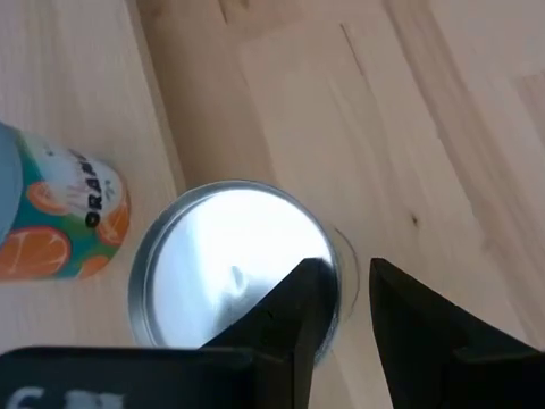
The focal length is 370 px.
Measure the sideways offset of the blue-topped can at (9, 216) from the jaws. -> left 11.2 centimeters
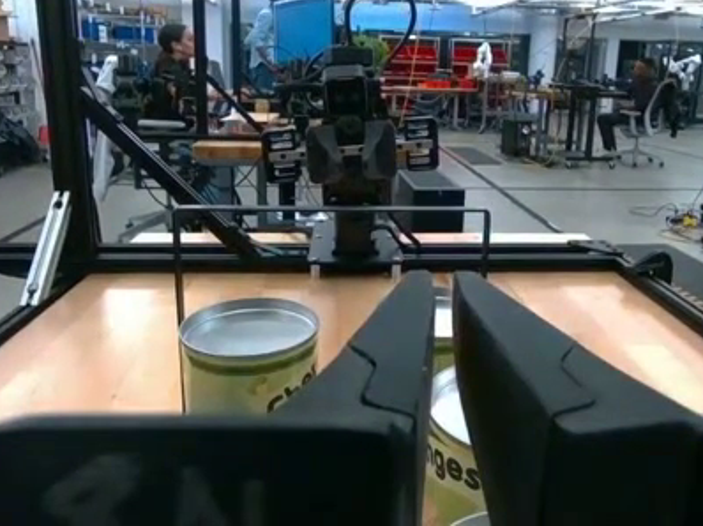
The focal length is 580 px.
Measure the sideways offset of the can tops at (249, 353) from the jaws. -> left 8.0 centimeters
